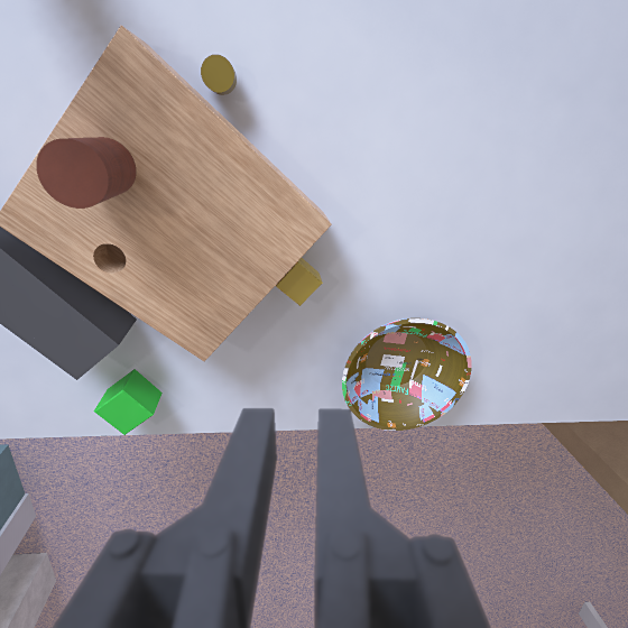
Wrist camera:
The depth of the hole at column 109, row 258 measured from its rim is 2.9 centimeters.
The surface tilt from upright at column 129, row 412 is 90 degrees.
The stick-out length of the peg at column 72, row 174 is 5.7 centimeters.
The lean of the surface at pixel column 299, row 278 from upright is 90 degrees.
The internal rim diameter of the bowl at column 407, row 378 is 13.2 centimeters.
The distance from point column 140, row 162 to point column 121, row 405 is 24.0 centimeters.
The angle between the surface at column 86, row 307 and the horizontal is 90 degrees.
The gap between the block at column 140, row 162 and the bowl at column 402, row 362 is 10.8 centimeters.
